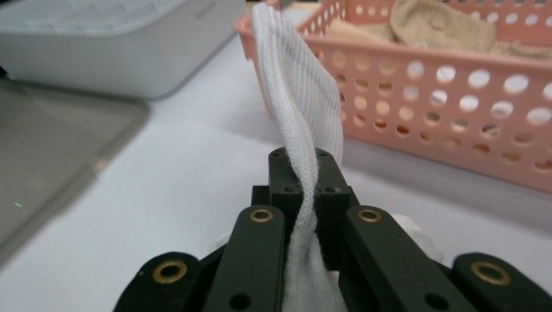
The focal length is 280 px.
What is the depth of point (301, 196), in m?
0.082
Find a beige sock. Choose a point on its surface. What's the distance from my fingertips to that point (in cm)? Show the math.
Where the fingertips would meet: pixel (297, 172), depth ≈ 11.2 cm
Beige sock: pixel (430, 24), depth ≈ 28.4 cm
Ahead = object depth − fingertip depth = 28.4 − 11.2 = 17.2 cm
Right of the fingertips ≈ 14.8 cm
Down from the fingertips ≈ -14.0 cm
Total distance = √(ahead² + right² + down²) = √(17.2² + 14.8² + (-14.0)²) = 26.7 cm
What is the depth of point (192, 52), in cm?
32.1
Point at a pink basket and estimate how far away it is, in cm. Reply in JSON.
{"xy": [453, 107], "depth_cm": 15.8}
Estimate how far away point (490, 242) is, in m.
0.153
